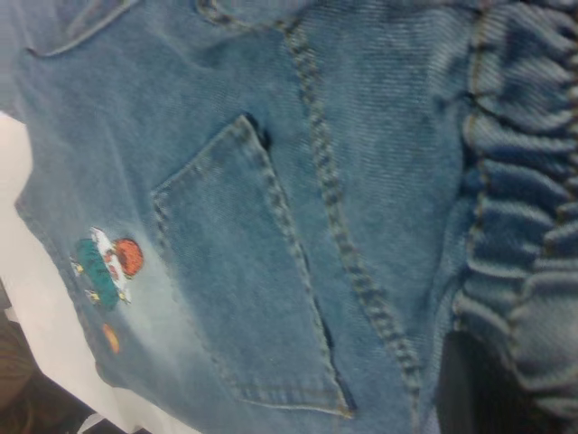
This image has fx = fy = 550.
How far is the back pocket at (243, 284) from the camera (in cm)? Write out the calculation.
Physical span ≈ 13.3 cm
Edge pixels: (199, 153), (284, 406)
Apparent span = sqrt((284 - 199)^2 + (406 - 153)^2) = 267 px
Distance = focal length * physical span / apparent span = 550 * 13.3 / 267 = 27.4 cm
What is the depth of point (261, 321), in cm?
26.6
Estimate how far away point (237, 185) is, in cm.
24.1
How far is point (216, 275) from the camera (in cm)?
28.5
